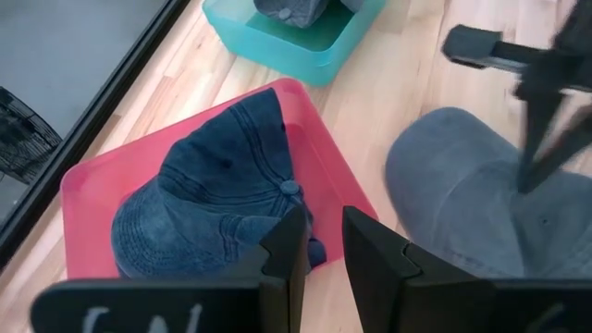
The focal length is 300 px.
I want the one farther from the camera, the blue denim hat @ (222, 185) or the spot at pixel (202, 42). the spot at pixel (202, 42)
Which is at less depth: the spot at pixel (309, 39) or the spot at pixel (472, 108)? the spot at pixel (472, 108)
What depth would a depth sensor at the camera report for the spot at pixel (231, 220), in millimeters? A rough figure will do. 196 millimeters
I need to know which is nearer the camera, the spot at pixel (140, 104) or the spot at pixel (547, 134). the spot at pixel (547, 134)
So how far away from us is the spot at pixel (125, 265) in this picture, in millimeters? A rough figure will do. 250 millimeters
